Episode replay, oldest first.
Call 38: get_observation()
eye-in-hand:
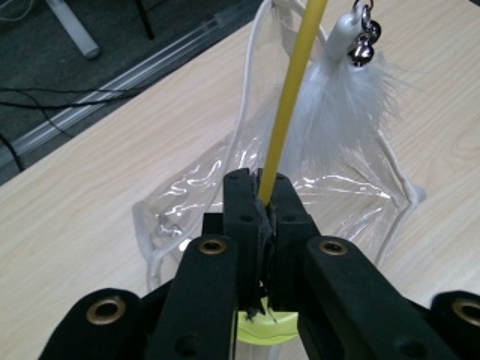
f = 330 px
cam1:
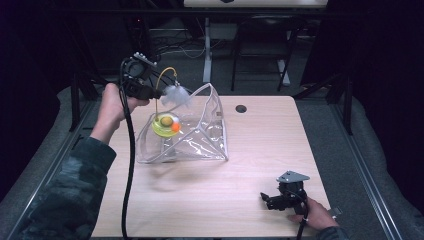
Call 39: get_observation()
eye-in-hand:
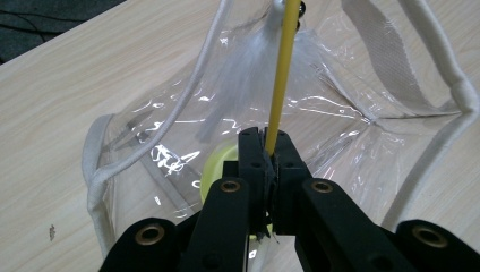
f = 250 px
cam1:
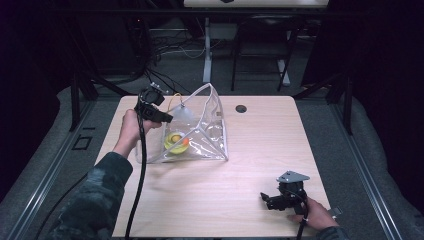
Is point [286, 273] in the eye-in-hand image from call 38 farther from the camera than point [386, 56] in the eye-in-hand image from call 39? No
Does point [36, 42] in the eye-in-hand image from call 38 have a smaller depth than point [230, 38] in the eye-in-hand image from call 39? No
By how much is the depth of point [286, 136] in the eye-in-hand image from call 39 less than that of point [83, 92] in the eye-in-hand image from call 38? 1163 mm
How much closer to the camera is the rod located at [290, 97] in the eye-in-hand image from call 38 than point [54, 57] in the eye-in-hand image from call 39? 232 mm
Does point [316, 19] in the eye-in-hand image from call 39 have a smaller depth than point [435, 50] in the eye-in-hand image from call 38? Yes
